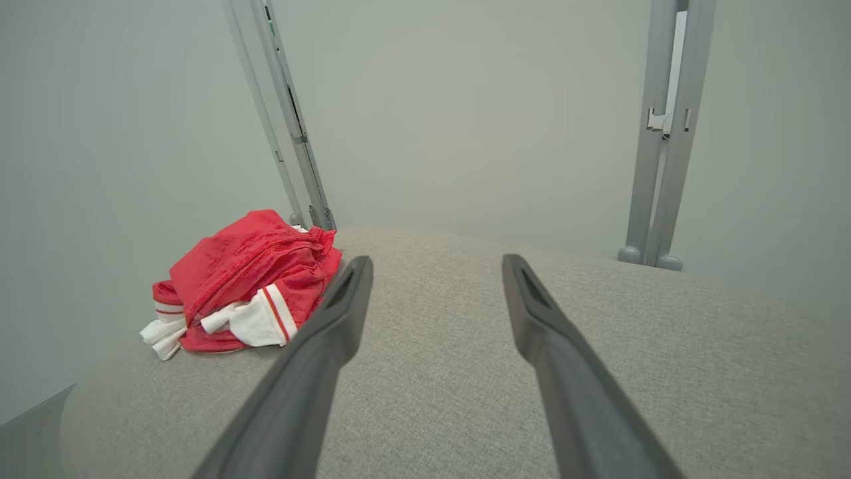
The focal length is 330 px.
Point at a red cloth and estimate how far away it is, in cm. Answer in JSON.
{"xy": [258, 253], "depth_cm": 36.6}
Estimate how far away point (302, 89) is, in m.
1.047
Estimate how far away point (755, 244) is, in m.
0.535
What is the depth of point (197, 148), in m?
0.892
